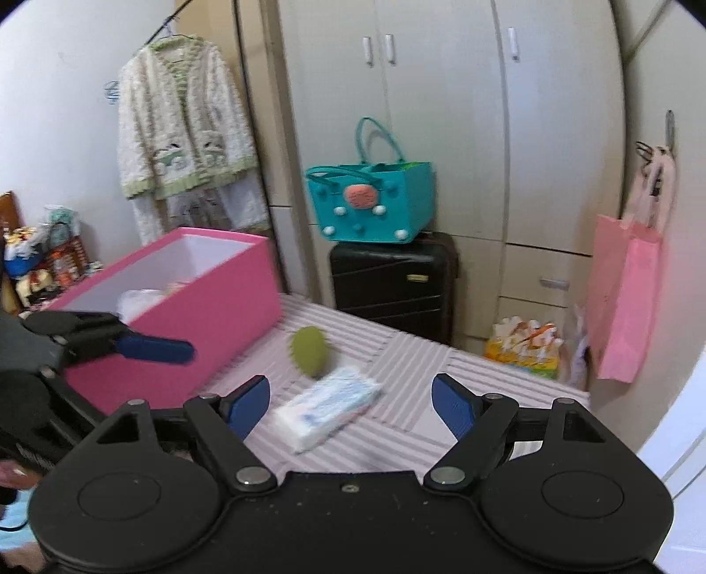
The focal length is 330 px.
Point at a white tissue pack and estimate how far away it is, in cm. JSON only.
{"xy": [326, 409], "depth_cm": 26.2}
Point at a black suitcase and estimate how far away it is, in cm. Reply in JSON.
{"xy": [392, 282], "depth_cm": 89.7}
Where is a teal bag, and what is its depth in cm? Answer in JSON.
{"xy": [370, 199], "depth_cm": 81.6}
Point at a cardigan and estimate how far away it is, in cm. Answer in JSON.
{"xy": [181, 119], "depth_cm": 95.9}
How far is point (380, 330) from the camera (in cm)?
37.6
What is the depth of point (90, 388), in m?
0.206
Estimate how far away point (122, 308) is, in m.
0.360
